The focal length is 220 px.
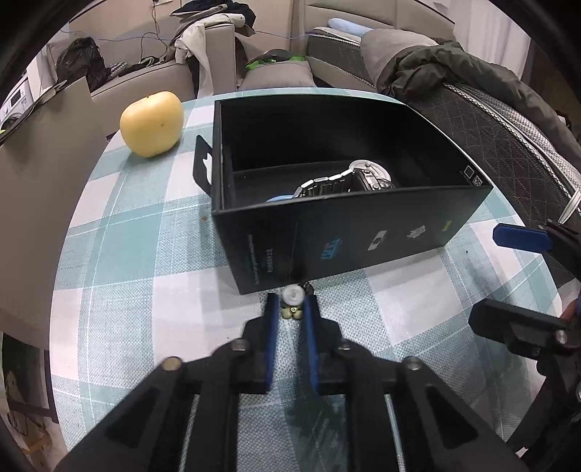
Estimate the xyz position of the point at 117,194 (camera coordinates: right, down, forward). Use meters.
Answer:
(-0.174, -0.053, 0.171)

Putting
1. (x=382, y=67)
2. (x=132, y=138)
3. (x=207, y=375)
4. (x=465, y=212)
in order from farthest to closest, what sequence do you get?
(x=382, y=67) → (x=132, y=138) → (x=465, y=212) → (x=207, y=375)

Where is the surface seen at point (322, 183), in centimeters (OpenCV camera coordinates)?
(2.2, -4.3, 14.6)

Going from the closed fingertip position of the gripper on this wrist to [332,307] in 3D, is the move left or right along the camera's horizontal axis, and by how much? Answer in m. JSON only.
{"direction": "right", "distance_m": 0.025}

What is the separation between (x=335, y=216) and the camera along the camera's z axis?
86 millimetres

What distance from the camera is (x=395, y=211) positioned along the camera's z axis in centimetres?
9.5

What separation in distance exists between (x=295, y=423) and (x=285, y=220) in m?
0.102

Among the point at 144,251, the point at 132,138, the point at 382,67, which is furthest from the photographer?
the point at 382,67

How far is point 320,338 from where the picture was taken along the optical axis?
3.26 inches

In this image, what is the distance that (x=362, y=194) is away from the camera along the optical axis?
7.9 cm

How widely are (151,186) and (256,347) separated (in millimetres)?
183

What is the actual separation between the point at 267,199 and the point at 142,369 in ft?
0.488

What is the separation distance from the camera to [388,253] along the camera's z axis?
13.5cm

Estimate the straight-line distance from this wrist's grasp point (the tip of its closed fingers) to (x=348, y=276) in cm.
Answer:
4.2

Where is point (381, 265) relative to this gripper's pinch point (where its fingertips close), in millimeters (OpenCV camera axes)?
(63, -22, 15)

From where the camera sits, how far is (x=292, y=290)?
4.73 inches

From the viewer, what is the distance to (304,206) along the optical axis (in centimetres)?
7.7

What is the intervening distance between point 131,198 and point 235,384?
0.194 metres

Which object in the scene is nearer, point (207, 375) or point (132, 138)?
point (207, 375)

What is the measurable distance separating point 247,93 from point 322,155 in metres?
0.248

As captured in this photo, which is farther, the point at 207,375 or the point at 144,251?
the point at 144,251

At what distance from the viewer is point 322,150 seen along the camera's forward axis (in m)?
0.188

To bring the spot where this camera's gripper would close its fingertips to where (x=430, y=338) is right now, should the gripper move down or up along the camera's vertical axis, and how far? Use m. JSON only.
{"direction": "down", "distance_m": 0.025}

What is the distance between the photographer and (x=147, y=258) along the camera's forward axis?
13.7 cm

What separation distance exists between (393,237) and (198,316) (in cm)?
12.2

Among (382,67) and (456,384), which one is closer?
(456,384)

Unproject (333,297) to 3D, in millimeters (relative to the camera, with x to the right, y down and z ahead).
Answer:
(26, 31, 131)
